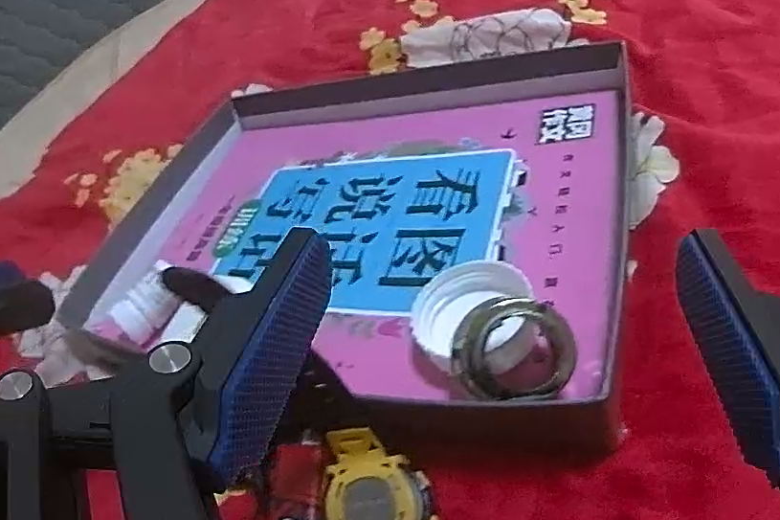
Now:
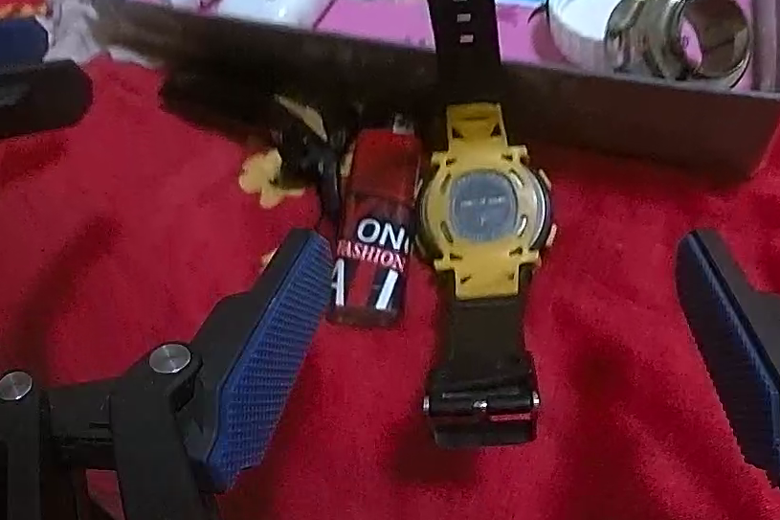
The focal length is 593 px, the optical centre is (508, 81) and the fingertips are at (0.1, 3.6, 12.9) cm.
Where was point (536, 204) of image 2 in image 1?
[413, 501]
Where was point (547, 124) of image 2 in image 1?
[420, 434]
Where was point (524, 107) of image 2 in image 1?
[393, 426]
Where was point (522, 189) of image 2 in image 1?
[398, 490]
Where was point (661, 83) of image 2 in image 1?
[489, 404]
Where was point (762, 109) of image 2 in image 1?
[585, 410]
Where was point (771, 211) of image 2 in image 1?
[627, 483]
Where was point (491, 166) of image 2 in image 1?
[373, 473]
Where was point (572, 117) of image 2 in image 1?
[434, 430]
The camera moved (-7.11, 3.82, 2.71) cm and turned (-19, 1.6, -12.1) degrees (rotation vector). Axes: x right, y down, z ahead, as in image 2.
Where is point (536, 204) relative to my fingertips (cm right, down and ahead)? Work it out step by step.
In image 1: (413, 501)
Lens distortion: too large to triangulate
Estimated depth ~ 17.6 cm
Right of the camera = (x - centre x) * depth / focal length = (536 - 508) * 17.6 / 593 = 0.8 cm
Down from the camera = (y - centre y) * depth / focal length = (204 - 81) * 17.6 / 593 = 3.7 cm
From the fingertips = (right, down, depth) - fingertips = (0.8, 3.7, 17.6) - (0.1, 3.6, 12.9) = (0.7, 0.1, 4.7) cm
Would closing now pinch that exact spot? no
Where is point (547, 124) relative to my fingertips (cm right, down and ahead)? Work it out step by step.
In image 1: (420, 434)
Lens distortion: too large to triangulate
Estimated depth ~ 19.4 cm
Right of the camera = (x - centre x) * depth / focal length = (547 - 508) * 19.4 / 593 = 1.3 cm
Down from the camera = (y - centre y) * depth / focal length = (124 - 81) * 19.4 / 593 = 1.4 cm
From the fingertips = (right, down, depth) - fingertips = (1.3, 1.4, 19.4) - (0.1, 3.6, 12.9) = (1.2, -2.2, 6.5) cm
Would closing now pinch that exact spot? no
